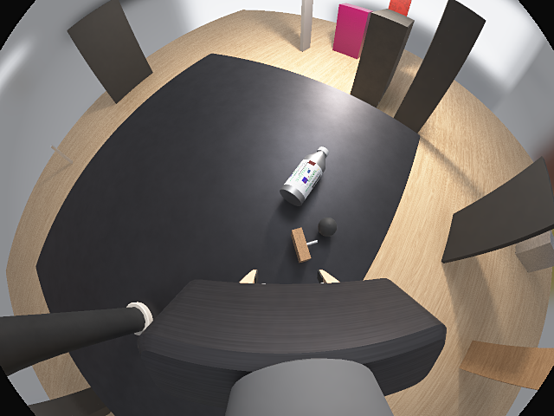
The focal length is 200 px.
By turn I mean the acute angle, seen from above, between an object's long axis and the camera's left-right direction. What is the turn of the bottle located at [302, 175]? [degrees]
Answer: 55
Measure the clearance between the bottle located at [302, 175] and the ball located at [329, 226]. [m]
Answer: 0.055
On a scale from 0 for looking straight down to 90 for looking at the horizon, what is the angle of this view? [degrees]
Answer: 21
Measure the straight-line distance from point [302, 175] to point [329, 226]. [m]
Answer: 0.126
